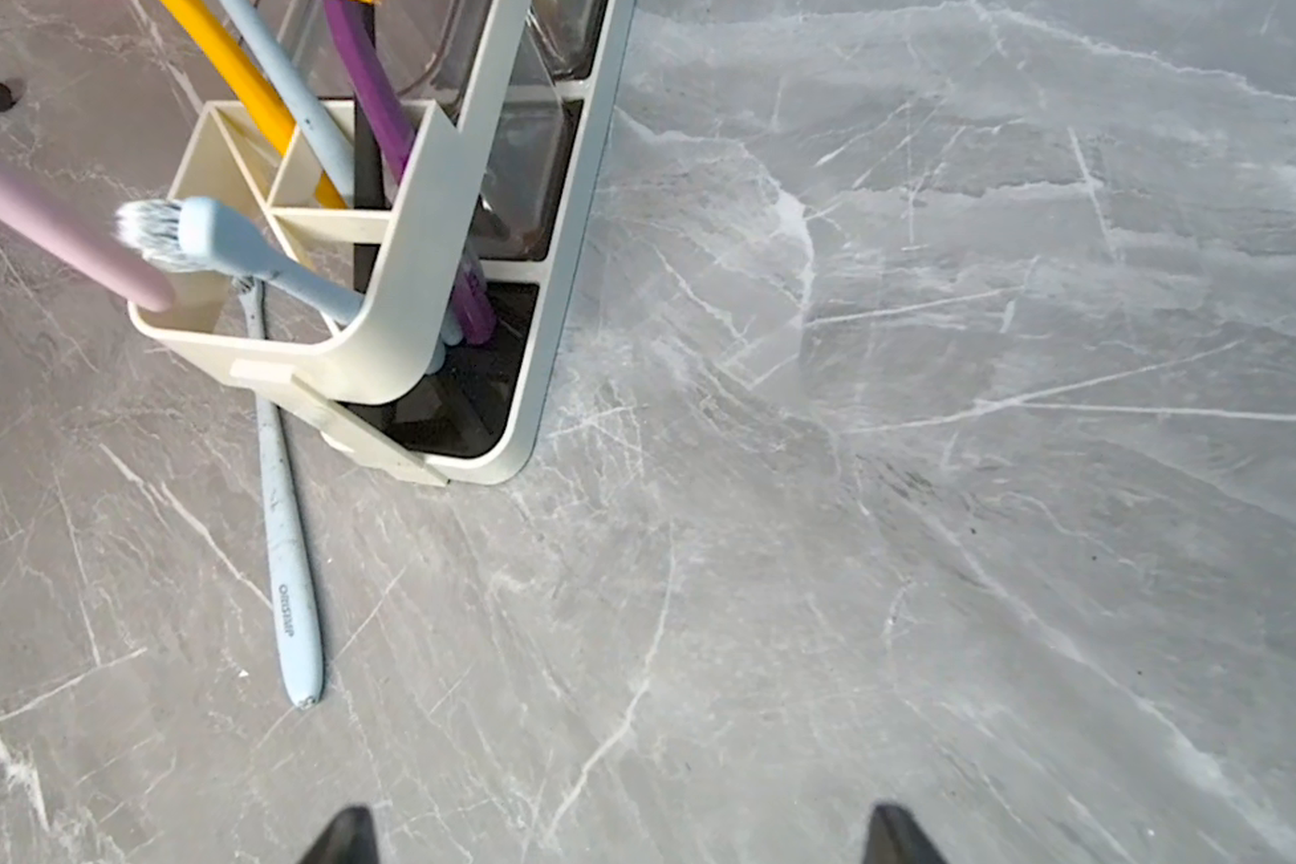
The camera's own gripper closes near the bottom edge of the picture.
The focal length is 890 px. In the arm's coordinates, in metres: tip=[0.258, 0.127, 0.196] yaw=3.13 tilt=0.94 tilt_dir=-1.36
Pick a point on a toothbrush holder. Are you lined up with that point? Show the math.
Toothbrush holder: pixel (464, 187)
Going straight down, the gripper lands at: (809, 823)
Error right in the image ≈ -0.076 m
Error up in the image ≈ 0.153 m
Image right, in the arm's axes = (cos(yaw), sin(yaw)) = (cos(3.13), sin(3.13)) = (-1.000, 0.012)
Image up, in the arm's axes = (-sin(yaw), cos(yaw)) = (-0.012, -1.000)
Move = error right * image right + error up * image up = -0.076 * (-1.000, 0.012) + 0.153 * (-0.012, -1.000) = (0.074, -0.154) m
Goal = tip + move = (0.258, 0.127) + (0.074, -0.154) = (0.332, -0.027) m
Distance to move = sqrt(0.074^2 + (-0.154)^2) = 0.171 m
Lined up (within 0.02 m)? 0.171 >= 0.02, so no
